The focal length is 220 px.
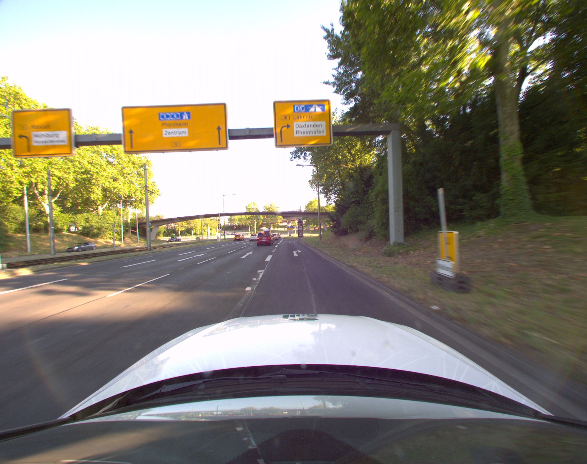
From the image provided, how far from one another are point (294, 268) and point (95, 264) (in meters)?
12.5

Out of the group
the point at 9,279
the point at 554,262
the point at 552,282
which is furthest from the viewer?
the point at 9,279

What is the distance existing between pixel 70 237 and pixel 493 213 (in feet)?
199

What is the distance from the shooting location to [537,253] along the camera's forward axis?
208 inches

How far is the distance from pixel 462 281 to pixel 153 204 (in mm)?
69789

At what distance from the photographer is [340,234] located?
24.1 metres

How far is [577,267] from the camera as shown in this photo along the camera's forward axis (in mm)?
4225

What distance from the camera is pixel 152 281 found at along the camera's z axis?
770cm

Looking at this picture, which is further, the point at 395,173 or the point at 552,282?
the point at 395,173

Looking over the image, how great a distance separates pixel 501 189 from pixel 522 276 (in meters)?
4.47

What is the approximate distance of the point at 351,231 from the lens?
23.2m

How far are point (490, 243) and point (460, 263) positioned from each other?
4.59 ft

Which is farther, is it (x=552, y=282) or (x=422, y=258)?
(x=422, y=258)

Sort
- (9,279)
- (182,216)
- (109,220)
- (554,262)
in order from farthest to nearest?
(182,216) > (109,220) > (9,279) > (554,262)

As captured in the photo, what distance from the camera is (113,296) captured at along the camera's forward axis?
5877mm

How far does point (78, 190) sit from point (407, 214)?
184 ft

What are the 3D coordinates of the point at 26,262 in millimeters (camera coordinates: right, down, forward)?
(-20891, 2372, 16920)

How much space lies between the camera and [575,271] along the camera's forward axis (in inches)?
164

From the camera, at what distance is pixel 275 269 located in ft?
30.1

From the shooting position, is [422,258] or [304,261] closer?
[422,258]

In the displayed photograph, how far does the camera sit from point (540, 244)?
5723mm

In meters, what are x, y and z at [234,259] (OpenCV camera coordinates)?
(-3.77, 1.71, 13.00)

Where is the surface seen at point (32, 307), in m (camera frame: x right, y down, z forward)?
(-6.26, 1.80, 5.19)
